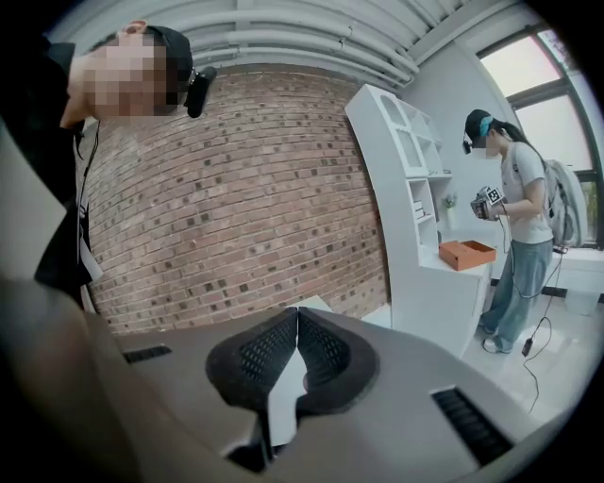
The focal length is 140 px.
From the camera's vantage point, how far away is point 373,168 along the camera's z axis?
810mm

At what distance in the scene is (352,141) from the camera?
0.894m

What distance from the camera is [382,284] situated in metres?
1.002

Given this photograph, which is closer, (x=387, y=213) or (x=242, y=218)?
(x=242, y=218)

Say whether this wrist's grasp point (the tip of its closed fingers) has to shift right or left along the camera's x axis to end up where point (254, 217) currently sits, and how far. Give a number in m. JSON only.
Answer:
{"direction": "left", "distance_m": 0.240}

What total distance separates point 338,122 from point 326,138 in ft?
0.710

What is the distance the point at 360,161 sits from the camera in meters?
0.912

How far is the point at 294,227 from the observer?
0.784m

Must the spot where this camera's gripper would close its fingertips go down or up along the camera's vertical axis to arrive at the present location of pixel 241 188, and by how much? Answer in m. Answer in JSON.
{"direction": "up", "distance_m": 0.321}

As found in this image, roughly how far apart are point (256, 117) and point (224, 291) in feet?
3.406

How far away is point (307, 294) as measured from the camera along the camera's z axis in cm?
81.5

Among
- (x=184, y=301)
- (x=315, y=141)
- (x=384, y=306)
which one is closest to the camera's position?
(x=184, y=301)

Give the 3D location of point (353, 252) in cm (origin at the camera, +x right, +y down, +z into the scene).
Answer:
(33.9, 8.8, 90.4)

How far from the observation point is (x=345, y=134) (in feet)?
2.879

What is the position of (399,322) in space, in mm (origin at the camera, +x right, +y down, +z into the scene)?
(772, 657, 902)

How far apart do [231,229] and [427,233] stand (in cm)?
120.8

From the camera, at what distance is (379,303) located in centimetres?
100.4

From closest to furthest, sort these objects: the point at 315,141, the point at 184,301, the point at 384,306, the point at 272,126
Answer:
1. the point at 184,301
2. the point at 272,126
3. the point at 315,141
4. the point at 384,306

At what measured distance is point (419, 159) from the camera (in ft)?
2.230

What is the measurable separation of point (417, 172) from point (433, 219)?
33.1cm

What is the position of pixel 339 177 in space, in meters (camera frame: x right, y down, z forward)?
(0.241, -0.394, 0.861)

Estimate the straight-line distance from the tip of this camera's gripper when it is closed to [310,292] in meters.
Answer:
0.765

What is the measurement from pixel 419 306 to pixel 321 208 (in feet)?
2.940

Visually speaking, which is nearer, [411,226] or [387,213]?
[411,226]

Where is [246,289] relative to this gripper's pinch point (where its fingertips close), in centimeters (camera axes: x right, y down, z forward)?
(-28.7, 21.7, 60.9)

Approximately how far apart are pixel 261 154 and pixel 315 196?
393mm
